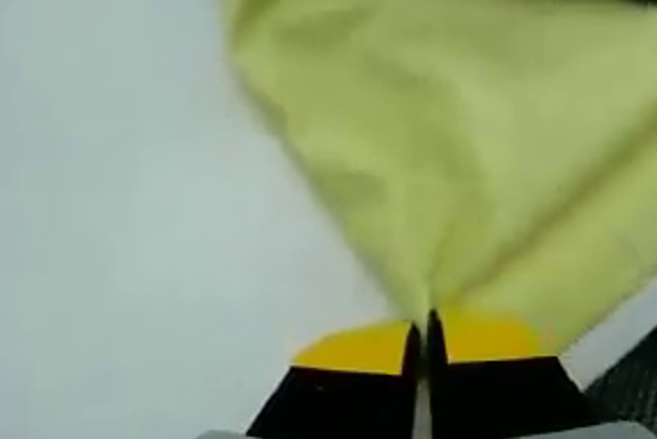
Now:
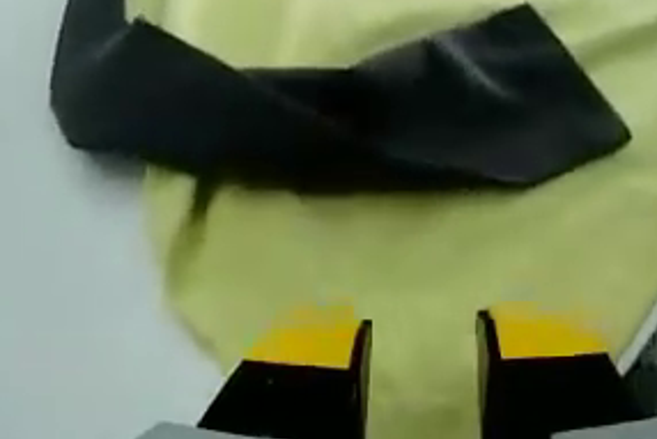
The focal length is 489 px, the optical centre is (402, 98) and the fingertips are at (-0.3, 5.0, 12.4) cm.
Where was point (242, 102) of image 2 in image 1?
out of view
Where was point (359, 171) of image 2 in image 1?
out of view
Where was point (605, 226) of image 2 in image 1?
out of view
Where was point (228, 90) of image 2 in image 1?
out of view
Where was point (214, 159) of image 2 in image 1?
out of view
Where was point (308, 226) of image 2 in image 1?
out of view
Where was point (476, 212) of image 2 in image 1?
[600, 17]
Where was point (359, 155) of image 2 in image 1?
out of view
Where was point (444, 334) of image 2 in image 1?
[554, 129]
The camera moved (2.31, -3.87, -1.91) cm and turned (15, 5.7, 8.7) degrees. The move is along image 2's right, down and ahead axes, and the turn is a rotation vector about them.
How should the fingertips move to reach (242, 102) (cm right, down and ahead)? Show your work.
Same point in image 1: out of view, so can't triangulate
Depth ≈ 17.4 cm
Right of the camera ≈ -5.9 cm
Down from the camera ≈ 0.1 cm
From the fingertips = (right, down, depth) - fingertips = (-5.9, 0.1, 17.4) - (-0.3, 5.0, 12.4) = (-5.6, -4.9, 5.0) cm
Would the fingertips close on that exact spot? no
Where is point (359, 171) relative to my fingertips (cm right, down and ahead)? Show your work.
Same point in image 1: out of view, so can't triangulate
Depth ≈ 18.1 cm
Right of the camera = (x - centre x) * depth / focal length = (359 - 402) * 18.1 / 489 = -1.6 cm
Down from the camera = (y - centre y) * depth / focal length = (171 - 98) * 18.1 / 489 = 2.7 cm
From the fingertips = (right, down, depth) - fingertips = (-1.6, 2.7, 18.1) - (-0.3, 5.0, 12.4) = (-1.3, -2.3, 5.7) cm
Would the fingertips close on that exact spot? no
